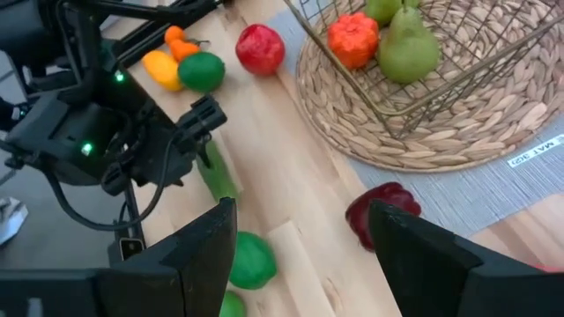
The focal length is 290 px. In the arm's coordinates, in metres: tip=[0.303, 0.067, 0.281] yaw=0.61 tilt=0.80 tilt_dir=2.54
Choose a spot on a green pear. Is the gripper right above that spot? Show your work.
Green pear: at (381, 13)
Going straight down, the gripper lands at: (365, 255)
Error right in the image ≈ 0.065 m
Error up in the image ≈ 0.343 m
Image right, in the arm's axes = (cos(yaw), sin(yaw)) = (cos(0.61), sin(0.61)) = (0.820, 0.573)
Image up, in the arm's axes = (-sin(yaw), cos(yaw)) = (-0.573, 0.820)
Move = error right · image right + error up · image up = 0.065 · (0.820, 0.573) + 0.343 · (-0.573, 0.820) = (-0.143, 0.319) m
Goal = tip + move = (0.303, 0.067) + (-0.143, 0.319) = (0.160, 0.386) m
Length of the move = √((-0.143)² + 0.319²) = 0.350 m
Lined up (within 0.02 m)? 0.350 ≥ 0.02, so no
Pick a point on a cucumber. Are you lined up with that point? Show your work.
Cucumber: at (216, 175)
Going straight down, the gripper lands at: (365, 255)
Error right in the image ≈ -0.207 m
Error up in the image ≈ 0.120 m
Image right, in the arm's axes = (cos(yaw), sin(yaw)) = (cos(0.61), sin(0.61)) = (0.820, 0.573)
Image up, in the arm's axes = (-sin(yaw), cos(yaw)) = (-0.573, 0.820)
Move = error right · image right + error up · image up = -0.207 · (0.820, 0.573) + 0.120 · (-0.573, 0.820) = (-0.238, -0.020) m
Goal = tip + move = (0.303, 0.067) + (-0.238, -0.020) = (0.065, 0.047) m
Length of the move = √((-0.238)² + (-0.020)²) = 0.239 m
Lined up (within 0.02 m)? 0.239 ≥ 0.02, so no
